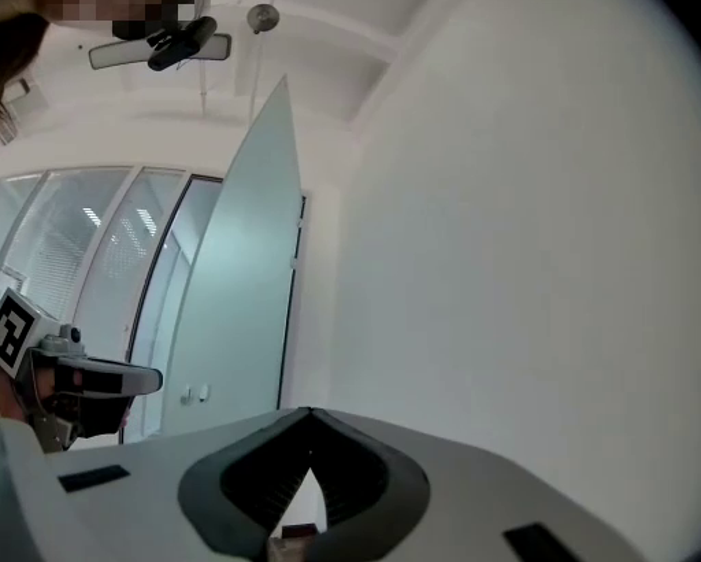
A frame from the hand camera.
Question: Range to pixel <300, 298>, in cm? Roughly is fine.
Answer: Estimated at 123 cm.

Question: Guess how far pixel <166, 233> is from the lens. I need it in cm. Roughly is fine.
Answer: Its depth is about 102 cm.

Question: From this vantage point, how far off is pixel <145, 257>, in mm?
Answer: About 882 mm.

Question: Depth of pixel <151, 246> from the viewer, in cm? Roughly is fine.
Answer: Depth: 92 cm.

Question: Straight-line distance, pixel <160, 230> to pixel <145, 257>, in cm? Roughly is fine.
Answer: I'd say 20 cm.

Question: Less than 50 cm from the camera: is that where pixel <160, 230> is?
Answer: no

